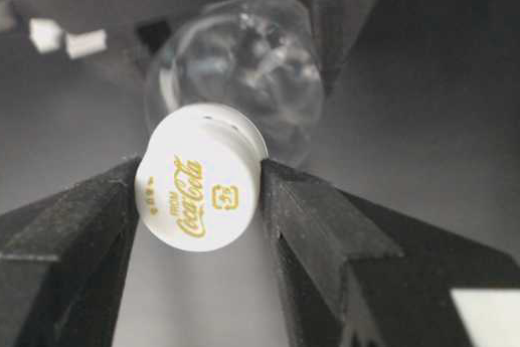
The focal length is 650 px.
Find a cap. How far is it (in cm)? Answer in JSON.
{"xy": [199, 191], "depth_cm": 15.5}
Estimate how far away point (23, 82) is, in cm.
37.1
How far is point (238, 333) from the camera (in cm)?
39.9
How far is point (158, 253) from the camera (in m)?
0.391
